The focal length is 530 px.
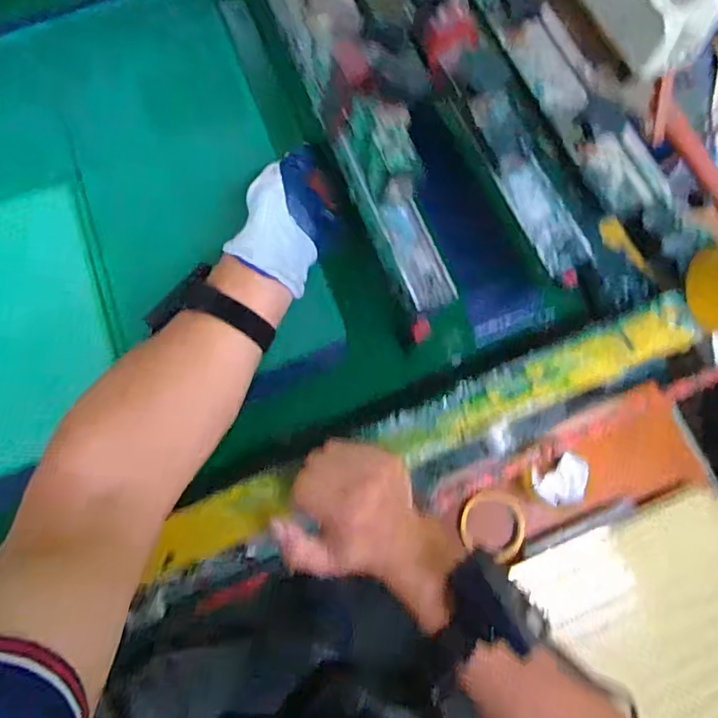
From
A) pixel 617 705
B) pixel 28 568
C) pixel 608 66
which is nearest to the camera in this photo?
pixel 28 568

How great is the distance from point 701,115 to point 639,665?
3.041 ft

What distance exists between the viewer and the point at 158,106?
583mm

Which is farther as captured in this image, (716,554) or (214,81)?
(716,554)

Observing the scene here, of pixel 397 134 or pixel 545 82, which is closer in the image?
pixel 397 134

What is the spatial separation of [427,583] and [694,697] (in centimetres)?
55.1

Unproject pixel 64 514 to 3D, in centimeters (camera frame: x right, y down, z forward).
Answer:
(-17.3, 9.1, 33.1)

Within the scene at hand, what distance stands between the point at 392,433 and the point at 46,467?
242 mm

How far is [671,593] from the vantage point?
0.72 m

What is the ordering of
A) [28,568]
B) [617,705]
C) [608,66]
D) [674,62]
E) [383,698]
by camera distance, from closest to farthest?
[28,568] → [617,705] → [674,62] → [608,66] → [383,698]

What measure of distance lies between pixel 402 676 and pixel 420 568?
321 millimetres

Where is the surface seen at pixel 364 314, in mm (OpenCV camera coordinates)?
(6, -45, 517)

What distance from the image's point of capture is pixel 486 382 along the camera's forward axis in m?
0.45

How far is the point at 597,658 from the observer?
2.375 ft

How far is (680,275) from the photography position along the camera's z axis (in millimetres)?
444

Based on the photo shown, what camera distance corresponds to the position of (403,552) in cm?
40.7

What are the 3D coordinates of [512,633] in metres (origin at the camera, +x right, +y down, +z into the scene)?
(0.103, 0.182, 0.357)

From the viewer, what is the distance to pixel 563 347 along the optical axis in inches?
17.67

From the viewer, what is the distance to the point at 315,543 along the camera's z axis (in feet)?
1.27

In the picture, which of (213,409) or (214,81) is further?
(214,81)

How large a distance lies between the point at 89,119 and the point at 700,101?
1012 millimetres

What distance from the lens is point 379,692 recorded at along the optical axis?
2.131 feet

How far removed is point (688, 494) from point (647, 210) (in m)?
0.48
